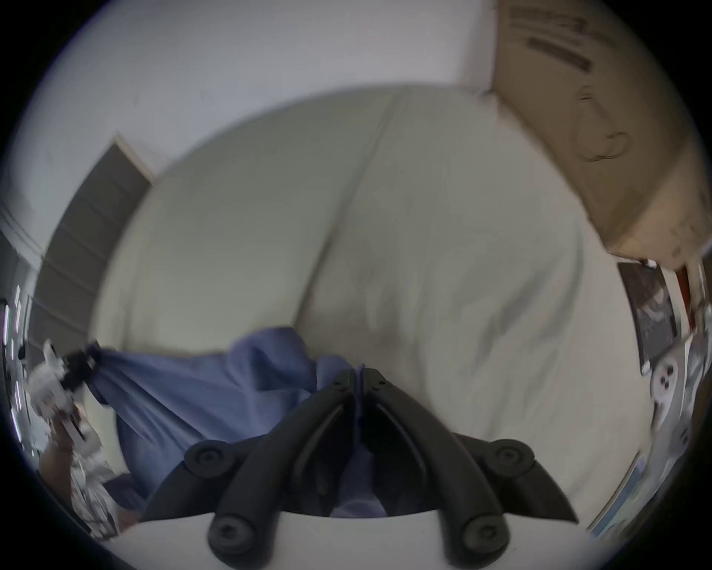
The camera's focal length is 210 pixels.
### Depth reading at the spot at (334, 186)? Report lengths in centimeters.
24.8

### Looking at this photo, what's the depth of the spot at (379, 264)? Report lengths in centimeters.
19.3

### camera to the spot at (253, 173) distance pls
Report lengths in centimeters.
31.5

